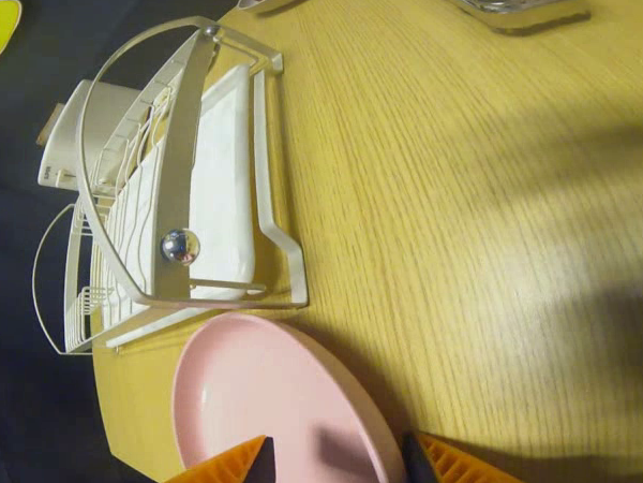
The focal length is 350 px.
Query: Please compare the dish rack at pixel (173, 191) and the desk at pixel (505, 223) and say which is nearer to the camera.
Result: The desk
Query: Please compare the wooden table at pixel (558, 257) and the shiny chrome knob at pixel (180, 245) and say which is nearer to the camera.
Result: The wooden table
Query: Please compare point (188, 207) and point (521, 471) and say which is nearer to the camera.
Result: Point (521, 471)
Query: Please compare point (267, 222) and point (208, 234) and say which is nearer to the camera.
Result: Point (267, 222)
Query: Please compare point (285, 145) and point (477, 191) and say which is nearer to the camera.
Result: Point (477, 191)
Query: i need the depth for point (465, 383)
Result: 4.6 inches
